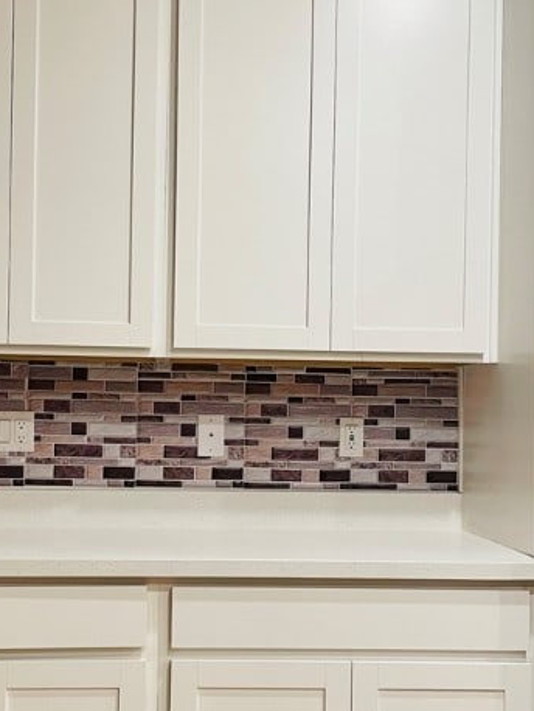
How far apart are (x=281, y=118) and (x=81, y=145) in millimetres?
499

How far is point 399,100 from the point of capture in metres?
2.46

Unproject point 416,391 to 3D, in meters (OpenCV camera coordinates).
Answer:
(0.43, 0.11, 2.78)

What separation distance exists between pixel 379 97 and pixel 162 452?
1100mm

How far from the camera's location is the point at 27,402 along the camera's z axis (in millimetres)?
2634

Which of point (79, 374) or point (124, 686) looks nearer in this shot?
point (124, 686)

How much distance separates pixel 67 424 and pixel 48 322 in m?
0.41

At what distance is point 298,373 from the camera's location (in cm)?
274

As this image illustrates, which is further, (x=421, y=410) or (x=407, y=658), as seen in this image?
(x=421, y=410)

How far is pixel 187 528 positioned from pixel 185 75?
119cm

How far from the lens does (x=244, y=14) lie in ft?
7.93

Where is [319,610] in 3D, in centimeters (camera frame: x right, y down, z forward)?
(11, 56, 210)

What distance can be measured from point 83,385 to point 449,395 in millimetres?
1040

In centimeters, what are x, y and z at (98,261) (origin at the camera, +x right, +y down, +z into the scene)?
(-41, -23, 236)

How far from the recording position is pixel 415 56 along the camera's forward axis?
8.09ft

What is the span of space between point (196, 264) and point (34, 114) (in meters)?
0.54

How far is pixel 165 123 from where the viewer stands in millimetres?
2412

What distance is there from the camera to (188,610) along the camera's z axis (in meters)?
2.07

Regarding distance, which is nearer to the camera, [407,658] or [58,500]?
[407,658]

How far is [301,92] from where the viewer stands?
2.43 m

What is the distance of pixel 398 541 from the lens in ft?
8.21
